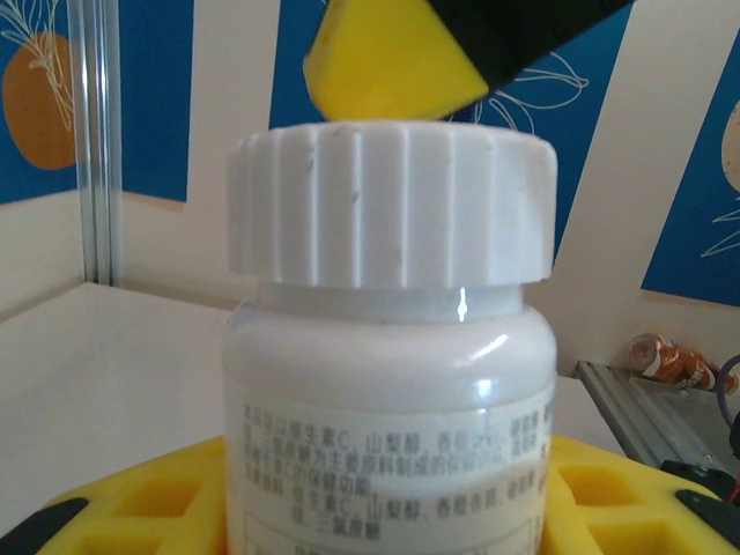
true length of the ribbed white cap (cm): 4
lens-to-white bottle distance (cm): 4
